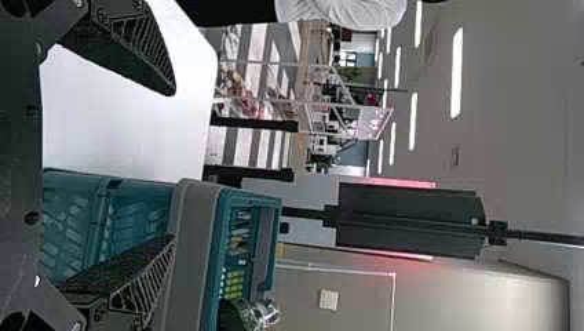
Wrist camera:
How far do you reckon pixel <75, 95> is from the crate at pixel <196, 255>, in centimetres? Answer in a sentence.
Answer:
Measured point to point, pixel <75, 95> and the crate at pixel <196, 255> are 27.0 cm apart.
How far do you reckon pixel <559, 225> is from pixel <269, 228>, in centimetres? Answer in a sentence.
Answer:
Measured point to point, pixel <559, 225> and pixel <269, 228> are 247.4 cm apart.
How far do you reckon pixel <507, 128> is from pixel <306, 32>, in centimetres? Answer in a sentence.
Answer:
Measured point to point, pixel <507, 128> and pixel <306, 32> are 436.7 cm apart.
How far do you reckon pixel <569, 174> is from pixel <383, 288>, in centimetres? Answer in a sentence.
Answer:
Measured point to point, pixel <569, 174> and pixel <383, 288> are 153.9 cm apart.
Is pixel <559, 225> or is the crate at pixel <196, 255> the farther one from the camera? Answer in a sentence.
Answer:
Measured from the camera, the farther of pixel <559, 225> and the crate at pixel <196, 255> is pixel <559, 225>.
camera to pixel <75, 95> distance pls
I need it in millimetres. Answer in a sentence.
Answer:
The depth of pixel <75, 95> is 376 mm.
